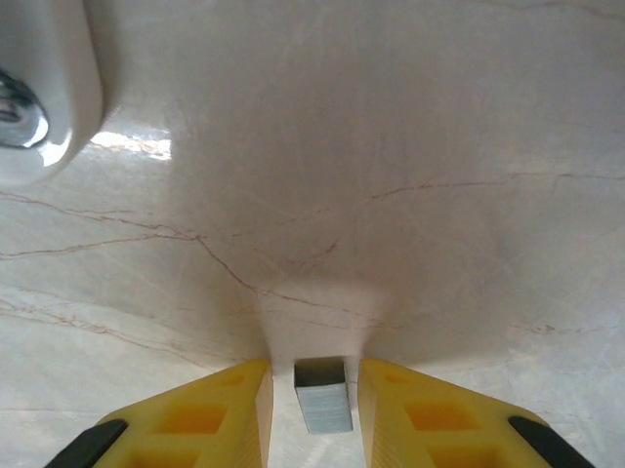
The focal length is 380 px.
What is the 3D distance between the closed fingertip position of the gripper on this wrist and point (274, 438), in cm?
4.5

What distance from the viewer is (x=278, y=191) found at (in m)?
0.06

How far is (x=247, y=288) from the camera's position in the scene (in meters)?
0.08

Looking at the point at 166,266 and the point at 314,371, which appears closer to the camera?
the point at 166,266

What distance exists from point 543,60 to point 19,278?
0.10 m

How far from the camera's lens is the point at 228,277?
74 millimetres

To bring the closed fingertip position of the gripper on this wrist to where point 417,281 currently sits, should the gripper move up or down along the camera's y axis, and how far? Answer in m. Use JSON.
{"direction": "up", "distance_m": 0.026}

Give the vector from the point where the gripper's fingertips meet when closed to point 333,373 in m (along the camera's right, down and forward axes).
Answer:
(0.005, -0.001, 0.001)

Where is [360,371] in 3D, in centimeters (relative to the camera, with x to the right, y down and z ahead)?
(1.2, 3.1, 8.6)

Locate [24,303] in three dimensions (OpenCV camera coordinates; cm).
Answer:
(-5.9, 1.4, 7.9)

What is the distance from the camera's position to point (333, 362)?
94mm

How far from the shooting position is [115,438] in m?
0.06

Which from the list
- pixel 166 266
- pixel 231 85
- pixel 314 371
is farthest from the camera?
pixel 314 371

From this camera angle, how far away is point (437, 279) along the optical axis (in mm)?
76

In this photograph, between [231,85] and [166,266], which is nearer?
[231,85]

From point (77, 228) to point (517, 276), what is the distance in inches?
3.25

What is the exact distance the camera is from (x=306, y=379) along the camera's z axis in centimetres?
9.3

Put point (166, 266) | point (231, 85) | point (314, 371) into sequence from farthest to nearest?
point (314, 371) → point (166, 266) → point (231, 85)

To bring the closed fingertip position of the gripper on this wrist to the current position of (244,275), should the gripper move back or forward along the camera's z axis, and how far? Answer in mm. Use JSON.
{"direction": "back", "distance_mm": 18}

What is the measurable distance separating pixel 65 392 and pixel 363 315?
3.32 inches

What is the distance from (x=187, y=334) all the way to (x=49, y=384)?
4.7 cm

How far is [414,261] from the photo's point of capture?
2.85 inches

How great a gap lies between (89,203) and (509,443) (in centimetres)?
7.5

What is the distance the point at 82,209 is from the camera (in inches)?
2.50

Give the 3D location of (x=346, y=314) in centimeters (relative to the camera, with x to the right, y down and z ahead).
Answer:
(0.8, 1.7, 8.2)

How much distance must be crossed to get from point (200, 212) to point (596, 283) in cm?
7.8

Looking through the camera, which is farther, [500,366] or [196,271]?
[500,366]
